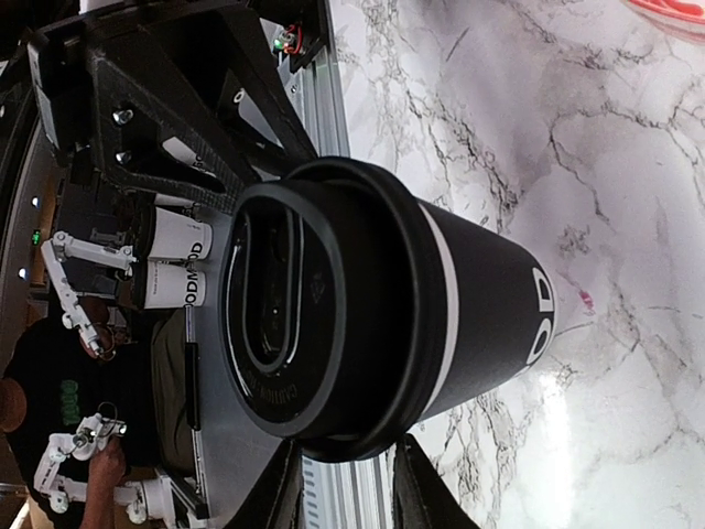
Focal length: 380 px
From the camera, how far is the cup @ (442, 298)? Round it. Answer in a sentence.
In camera coordinates, the cup @ (442, 298) has a depth of 0.08 m.

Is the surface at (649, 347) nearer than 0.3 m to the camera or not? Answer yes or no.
Yes.

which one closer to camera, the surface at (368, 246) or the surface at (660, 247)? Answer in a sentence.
Looking at the surface at (368, 246) and the surface at (660, 247), what sits nearer the lens is the surface at (368, 246).

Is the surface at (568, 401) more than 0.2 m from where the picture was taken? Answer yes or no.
No.

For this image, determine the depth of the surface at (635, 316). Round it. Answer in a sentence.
From the viewpoint of this photo, the surface at (635, 316) is 0.12 m away.

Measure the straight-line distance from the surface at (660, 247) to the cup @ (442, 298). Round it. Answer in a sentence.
Going straight from the surface at (660, 247) to the cup @ (442, 298) covers 0.11 m.

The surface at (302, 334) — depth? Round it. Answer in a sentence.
The camera is separated from the surface at (302, 334) by 0.09 m.

